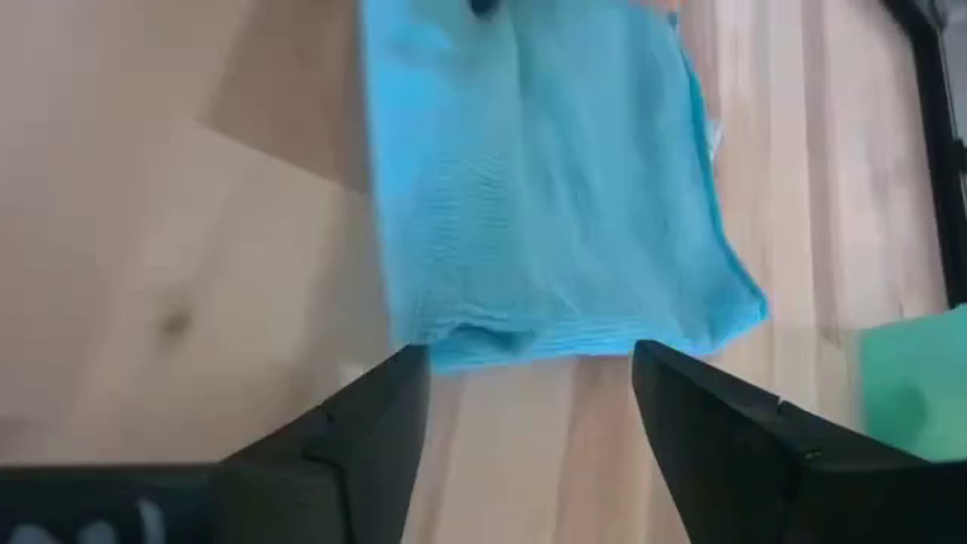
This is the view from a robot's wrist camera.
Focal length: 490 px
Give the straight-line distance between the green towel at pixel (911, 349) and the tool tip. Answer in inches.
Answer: 11.6in
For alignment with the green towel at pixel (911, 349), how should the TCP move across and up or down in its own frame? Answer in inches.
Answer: right 9.4in, then down 3.3in
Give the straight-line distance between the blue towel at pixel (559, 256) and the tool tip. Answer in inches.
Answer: 2.5in
